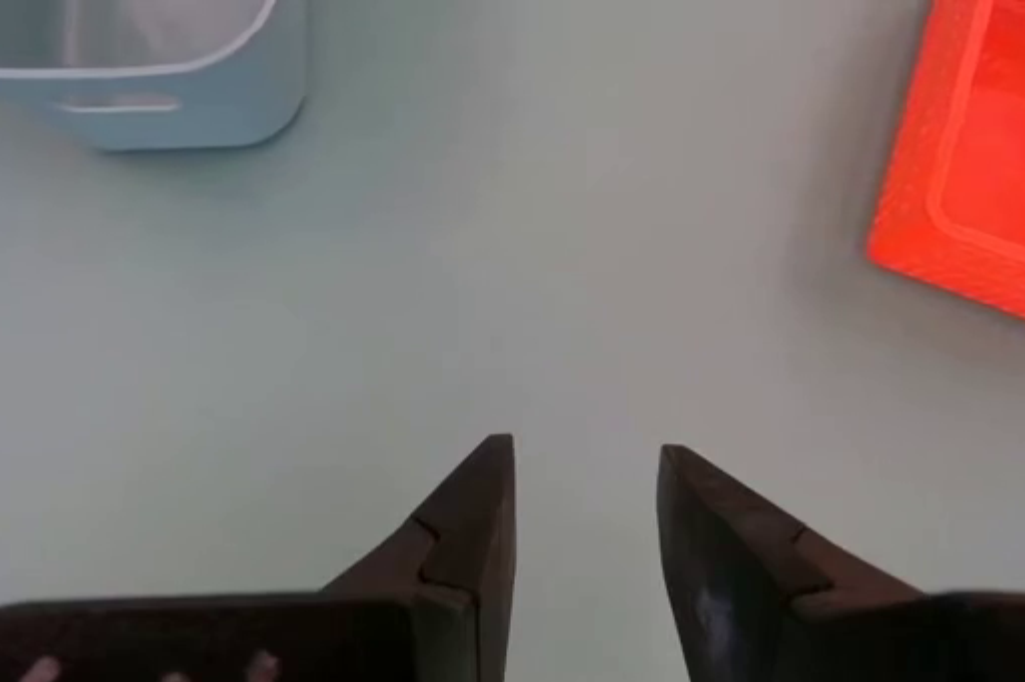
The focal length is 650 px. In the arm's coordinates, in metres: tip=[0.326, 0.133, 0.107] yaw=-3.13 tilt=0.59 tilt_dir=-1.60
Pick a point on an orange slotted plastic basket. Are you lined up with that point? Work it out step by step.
Orange slotted plastic basket: at (1017, 221)
Spot straight below the gripper: (552, 495)
Error right in the image ≈ 0.177 m
Error up in the image ≈ 0.102 m
Image right, in the arm's axes = (cos(yaw), sin(yaw)) = (cos(-3.13), sin(-3.13)) = (-1.000, -0.012)
Image up, in the arm's axes = (-sin(yaw), cos(yaw)) = (0.012, -1.000)
Move = error right × image right + error up × image up = 0.177 × (-1.000, -0.012) + 0.102 × (0.012, -1.000) = (-0.176, -0.104) m
New position = tip + move = (0.326, 0.133) + (-0.176, -0.104) = (0.150, 0.029) m
Distance to move = √((-0.176)² + (-0.104)²) = 0.204 m
Lined up (within 0.02 m)? 0.204 ≥ 0.02, so no
